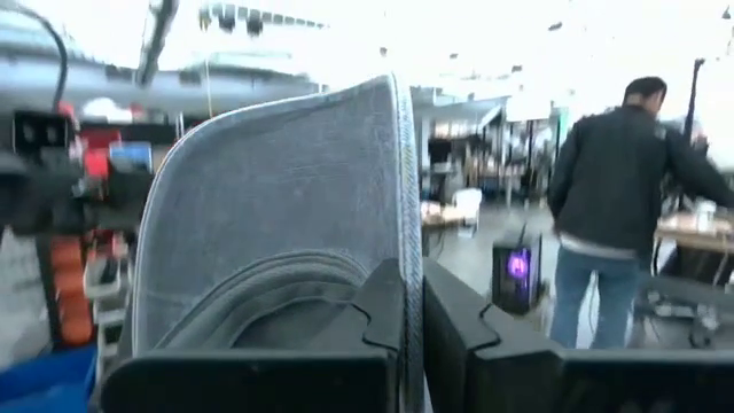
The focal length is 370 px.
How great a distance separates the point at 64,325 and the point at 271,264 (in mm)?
2704

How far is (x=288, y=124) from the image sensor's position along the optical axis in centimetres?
16.0

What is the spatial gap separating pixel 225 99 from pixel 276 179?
17.108ft

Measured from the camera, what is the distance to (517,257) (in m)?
2.565

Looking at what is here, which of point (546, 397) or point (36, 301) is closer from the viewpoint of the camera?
point (546, 397)

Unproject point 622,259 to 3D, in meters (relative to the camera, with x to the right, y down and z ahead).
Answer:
(1.276, 0.259, 1.846)

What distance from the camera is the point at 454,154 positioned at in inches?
231.07

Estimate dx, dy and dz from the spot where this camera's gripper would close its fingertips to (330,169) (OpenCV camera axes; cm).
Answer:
(-2.6, -3.5, 4.6)

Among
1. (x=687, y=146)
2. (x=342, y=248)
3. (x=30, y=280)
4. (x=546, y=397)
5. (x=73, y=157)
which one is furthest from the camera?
(x=30, y=280)

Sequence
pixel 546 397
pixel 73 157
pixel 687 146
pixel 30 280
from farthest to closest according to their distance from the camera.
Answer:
pixel 30 280, pixel 687 146, pixel 73 157, pixel 546 397

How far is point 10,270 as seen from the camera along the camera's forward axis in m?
2.127

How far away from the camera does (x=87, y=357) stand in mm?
2010

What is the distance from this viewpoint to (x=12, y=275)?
2.133 m

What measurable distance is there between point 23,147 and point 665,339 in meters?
3.312

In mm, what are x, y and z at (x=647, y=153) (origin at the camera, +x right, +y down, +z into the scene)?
(1340, -266, 1761)

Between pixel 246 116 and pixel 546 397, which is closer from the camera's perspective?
pixel 546 397

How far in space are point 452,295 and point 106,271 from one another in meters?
2.324

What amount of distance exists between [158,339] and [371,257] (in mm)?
92

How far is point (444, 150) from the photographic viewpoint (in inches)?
231.13

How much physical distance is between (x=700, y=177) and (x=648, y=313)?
1.367 m

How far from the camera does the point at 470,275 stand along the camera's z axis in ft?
12.387

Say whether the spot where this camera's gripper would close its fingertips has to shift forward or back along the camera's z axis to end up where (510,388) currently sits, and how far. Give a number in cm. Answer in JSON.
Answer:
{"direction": "back", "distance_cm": 6.2}

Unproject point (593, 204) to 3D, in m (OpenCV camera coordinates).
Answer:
(1.139, -0.018, 1.862)

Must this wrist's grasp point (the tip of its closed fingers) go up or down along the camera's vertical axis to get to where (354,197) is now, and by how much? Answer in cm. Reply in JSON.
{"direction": "up", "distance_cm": 2.3}

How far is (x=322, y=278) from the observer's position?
15.2 cm

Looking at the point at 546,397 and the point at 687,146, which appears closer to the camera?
the point at 546,397

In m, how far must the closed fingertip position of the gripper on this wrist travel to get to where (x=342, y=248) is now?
0.047
